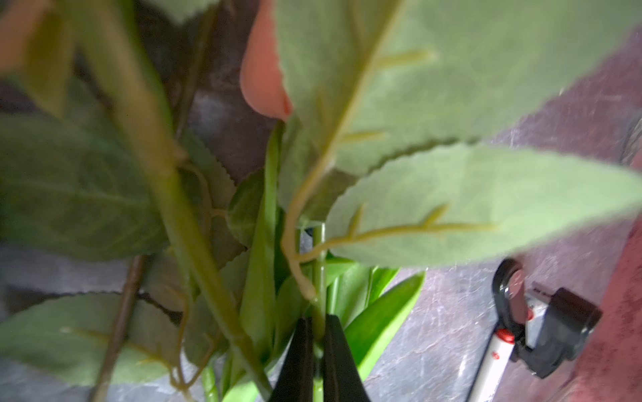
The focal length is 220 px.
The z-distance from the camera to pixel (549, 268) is 271 millimeters.
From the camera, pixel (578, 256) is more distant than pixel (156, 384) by 225 millimeters.
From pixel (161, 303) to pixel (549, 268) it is 388 millimeters.
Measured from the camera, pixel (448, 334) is 193 millimeters away.
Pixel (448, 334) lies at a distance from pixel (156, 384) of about 208 millimeters.
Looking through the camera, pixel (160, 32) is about 66 millimeters away.
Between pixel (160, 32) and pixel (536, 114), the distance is 246 millimeters.
